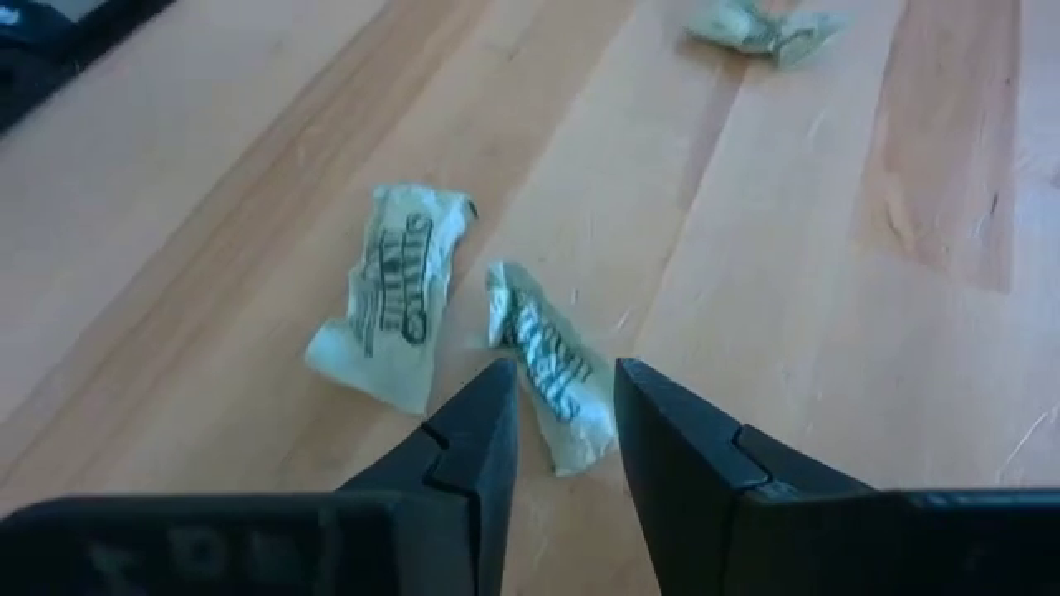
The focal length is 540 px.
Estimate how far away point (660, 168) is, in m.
0.159
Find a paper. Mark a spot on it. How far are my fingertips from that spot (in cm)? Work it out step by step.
Where the fingertips would meet: at (580, 388), depth ≈ 10.9 cm
Paper: at (370, 350), depth ≈ 12.0 cm
Forward = object depth - fingertip depth = 12.0 - 10.9 = 1.1 cm
Right of the fingertips ≈ -4.6 cm
Down from the fingertips ≈ -0.7 cm
Total distance = sqrt(forward^2 + right^2 + down^2) = sqrt(1.1^2 + (-4.6)^2 + (-0.7)^2) = 4.8 cm
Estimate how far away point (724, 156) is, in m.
0.163
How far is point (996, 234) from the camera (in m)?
0.154
